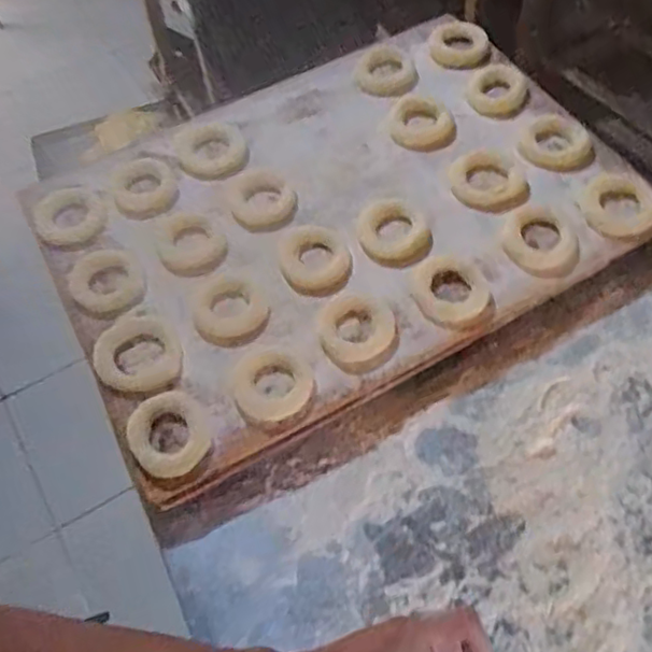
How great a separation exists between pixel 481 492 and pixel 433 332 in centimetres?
15.2

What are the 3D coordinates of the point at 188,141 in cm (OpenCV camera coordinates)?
(-16.4, -22.1, 81.6)

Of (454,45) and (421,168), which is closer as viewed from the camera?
(421,168)

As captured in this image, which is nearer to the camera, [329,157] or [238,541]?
[238,541]

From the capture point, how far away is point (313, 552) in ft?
1.943

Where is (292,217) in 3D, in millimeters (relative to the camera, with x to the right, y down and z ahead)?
(-36, -116, 732)

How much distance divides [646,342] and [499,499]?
0.226 metres

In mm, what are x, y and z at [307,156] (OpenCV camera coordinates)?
(-21, -193, 776)

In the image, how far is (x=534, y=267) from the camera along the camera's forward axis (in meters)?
0.681

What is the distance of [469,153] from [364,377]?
0.981ft

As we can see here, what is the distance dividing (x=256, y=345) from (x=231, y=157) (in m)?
0.247

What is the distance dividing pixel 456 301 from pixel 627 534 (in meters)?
0.254

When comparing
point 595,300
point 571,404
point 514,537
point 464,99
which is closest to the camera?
point 514,537

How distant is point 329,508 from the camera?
0.614 metres

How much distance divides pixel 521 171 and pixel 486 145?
0.168ft

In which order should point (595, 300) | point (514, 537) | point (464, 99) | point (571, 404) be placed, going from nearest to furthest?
point (514, 537)
point (571, 404)
point (595, 300)
point (464, 99)

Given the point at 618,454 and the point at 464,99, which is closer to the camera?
the point at 618,454

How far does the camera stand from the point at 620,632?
21.33 inches

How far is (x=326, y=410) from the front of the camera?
626 millimetres

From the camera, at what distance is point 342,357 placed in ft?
2.114

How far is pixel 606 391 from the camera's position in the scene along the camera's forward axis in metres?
0.653

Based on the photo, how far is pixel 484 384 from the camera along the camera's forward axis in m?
0.667

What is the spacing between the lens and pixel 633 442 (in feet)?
2.054
